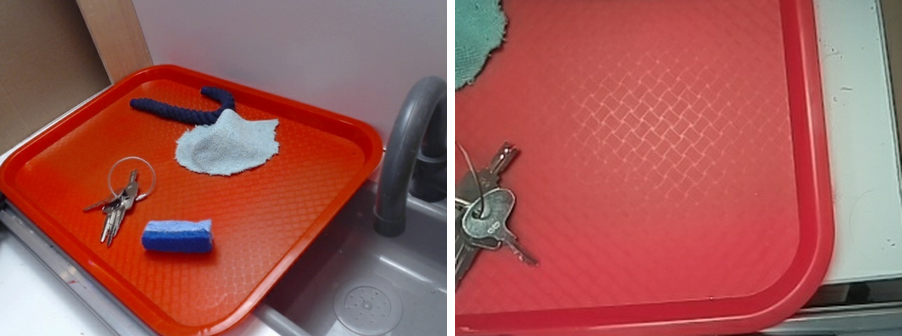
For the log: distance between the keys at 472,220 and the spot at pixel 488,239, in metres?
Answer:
Approximately 0.015m.
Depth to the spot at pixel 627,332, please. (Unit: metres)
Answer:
Approximately 0.265m.
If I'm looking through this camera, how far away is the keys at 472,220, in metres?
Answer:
Approximately 0.286m.
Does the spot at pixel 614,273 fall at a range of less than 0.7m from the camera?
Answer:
Yes.
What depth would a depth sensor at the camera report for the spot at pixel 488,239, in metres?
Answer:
Approximately 0.285m.
